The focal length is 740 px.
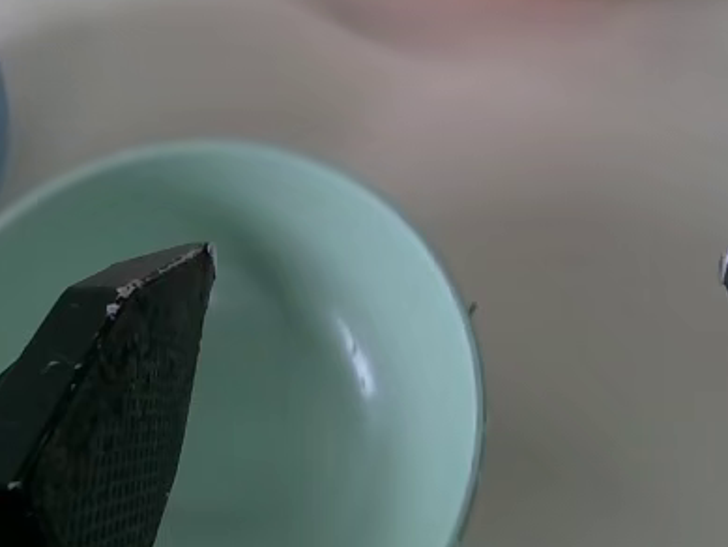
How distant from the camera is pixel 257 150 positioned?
161 millimetres

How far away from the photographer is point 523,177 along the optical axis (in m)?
0.217

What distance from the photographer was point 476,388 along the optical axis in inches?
5.67

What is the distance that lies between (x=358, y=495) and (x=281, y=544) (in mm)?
20

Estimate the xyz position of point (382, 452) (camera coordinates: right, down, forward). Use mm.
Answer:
(5, 43, 180)

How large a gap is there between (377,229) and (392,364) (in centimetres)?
3.6

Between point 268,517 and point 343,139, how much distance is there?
0.108 m

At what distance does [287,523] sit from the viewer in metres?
0.175

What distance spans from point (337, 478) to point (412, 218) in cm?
7.4

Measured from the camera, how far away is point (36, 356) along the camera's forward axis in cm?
6.8

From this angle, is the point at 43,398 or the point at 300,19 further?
the point at 300,19

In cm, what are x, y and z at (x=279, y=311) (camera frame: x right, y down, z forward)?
(-2.1, 0.9, 18.6)

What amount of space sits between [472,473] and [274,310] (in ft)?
0.230

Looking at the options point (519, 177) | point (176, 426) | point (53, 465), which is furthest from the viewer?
point (519, 177)

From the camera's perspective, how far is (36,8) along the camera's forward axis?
24.3cm

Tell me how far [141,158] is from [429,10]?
12.8 cm

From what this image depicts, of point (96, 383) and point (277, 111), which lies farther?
point (277, 111)

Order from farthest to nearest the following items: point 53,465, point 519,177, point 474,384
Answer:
point 519,177 → point 474,384 → point 53,465

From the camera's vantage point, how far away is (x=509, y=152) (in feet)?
0.724

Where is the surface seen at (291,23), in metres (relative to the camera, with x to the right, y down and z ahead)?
(-0.024, -0.083, 0.241)

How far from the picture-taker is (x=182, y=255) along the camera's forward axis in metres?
0.094

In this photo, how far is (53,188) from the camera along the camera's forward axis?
158mm
